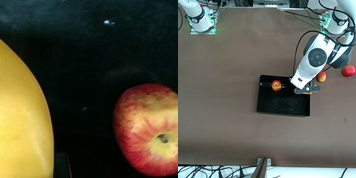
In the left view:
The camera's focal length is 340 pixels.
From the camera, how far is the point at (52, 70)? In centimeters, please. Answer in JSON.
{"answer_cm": 31.6}

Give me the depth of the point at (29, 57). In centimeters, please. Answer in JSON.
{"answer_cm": 30.8}

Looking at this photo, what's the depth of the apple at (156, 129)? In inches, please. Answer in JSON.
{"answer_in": 11.6}

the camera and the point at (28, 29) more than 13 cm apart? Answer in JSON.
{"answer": true}

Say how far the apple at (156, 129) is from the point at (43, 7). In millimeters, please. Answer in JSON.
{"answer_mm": 143}

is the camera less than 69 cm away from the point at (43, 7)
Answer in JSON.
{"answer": true}

